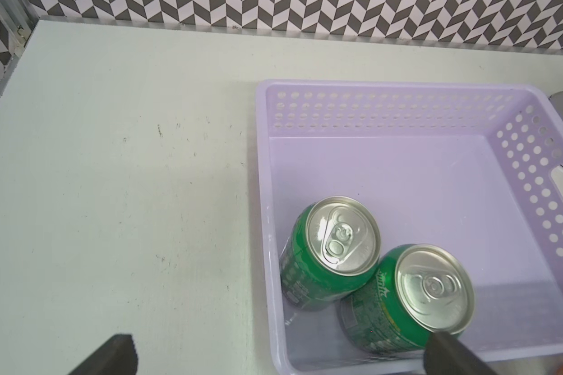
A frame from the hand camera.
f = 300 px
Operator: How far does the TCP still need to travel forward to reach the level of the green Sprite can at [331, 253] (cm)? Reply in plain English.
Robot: Around 9.5cm forward.
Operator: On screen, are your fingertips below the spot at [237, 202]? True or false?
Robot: True.
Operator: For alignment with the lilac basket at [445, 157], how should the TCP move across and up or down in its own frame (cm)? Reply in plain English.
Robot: The gripper should go 23.7cm right and 8.0cm down.
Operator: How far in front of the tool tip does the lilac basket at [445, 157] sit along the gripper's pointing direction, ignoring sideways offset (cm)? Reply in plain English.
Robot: That'd be 29.4cm.
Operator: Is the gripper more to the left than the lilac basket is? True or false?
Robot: true
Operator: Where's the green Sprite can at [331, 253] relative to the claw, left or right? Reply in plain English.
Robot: Right, no doubt.
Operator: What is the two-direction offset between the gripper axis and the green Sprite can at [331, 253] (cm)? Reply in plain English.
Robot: The gripper should go 4.6cm right and 5.3cm down.
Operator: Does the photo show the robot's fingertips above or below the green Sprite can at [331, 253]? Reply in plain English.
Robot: The robot's fingertips appear below the green Sprite can at [331, 253] in the photo.
